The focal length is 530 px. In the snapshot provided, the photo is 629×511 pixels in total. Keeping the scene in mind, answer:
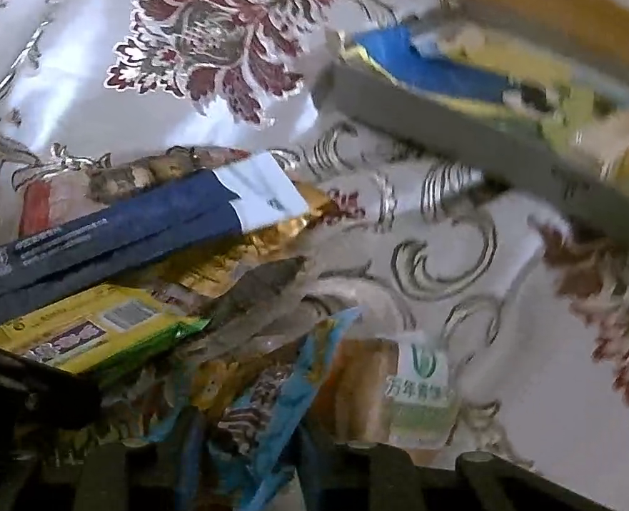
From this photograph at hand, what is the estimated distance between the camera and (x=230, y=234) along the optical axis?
253 millimetres

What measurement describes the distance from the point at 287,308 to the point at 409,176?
12.5cm

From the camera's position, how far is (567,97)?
0.420m

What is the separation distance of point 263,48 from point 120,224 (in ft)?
0.640

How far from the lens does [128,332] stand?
0.184 metres

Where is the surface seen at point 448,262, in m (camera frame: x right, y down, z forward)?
(0.066, 0.003, 0.260)

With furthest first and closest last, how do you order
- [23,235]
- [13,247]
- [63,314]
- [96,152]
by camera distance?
[96,152], [23,235], [13,247], [63,314]

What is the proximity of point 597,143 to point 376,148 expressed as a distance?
14.4 centimetres

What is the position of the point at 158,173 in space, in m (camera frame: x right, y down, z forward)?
(-0.081, -0.044, 0.270)

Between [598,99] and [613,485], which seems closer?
[613,485]

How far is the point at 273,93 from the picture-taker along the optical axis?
0.367 m

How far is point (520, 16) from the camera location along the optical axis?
0.463 metres

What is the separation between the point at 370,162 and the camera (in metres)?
0.338

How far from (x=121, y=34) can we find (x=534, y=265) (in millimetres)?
306

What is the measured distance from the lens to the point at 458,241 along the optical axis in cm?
26.9

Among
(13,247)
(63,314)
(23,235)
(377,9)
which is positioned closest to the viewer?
(63,314)

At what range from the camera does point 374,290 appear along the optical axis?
9.83 inches

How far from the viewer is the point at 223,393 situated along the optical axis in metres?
0.140

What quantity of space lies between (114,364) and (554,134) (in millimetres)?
339

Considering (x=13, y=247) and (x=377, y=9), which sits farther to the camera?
(x=377, y=9)

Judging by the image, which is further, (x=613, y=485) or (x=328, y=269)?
(x=328, y=269)

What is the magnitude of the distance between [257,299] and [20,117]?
19.1 cm

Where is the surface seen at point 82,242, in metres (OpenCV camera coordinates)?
(-0.106, -0.007, 0.229)
